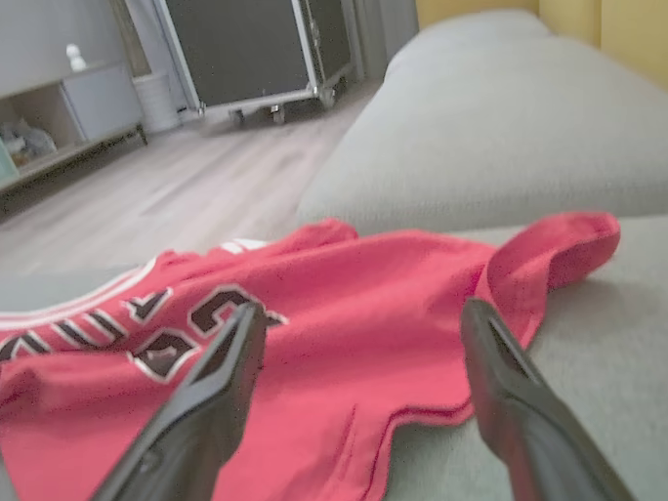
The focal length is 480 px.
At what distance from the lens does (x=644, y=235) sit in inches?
12.95

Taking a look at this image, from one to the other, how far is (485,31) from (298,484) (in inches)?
73.47

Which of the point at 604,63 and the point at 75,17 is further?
the point at 75,17

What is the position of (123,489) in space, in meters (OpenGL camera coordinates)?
(-0.029, -0.033, -0.065)

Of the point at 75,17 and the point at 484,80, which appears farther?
the point at 75,17

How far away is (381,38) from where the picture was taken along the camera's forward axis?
131.91 inches

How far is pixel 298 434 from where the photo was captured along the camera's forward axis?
0.211m

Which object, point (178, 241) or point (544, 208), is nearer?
point (544, 208)

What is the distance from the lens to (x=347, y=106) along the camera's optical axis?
2744 mm

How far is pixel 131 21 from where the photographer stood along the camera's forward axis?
120.73 inches

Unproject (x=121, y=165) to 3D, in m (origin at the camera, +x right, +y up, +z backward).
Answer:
(-1.133, 0.451, -2.649)

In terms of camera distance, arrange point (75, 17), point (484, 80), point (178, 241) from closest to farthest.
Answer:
1. point (484, 80)
2. point (178, 241)
3. point (75, 17)

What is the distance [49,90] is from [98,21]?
0.948 m

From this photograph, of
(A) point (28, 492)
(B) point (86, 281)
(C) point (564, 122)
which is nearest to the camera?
(A) point (28, 492)

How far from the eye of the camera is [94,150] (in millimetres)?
3123

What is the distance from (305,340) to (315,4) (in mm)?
2718

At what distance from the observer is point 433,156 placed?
61.3 centimetres

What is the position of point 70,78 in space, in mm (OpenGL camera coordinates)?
(-1303, 850, -2476)

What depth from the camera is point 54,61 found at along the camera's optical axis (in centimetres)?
280.1

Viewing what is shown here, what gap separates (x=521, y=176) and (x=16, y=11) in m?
3.003

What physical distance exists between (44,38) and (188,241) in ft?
6.731

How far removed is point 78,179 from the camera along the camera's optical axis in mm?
2572

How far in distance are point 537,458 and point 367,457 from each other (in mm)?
130
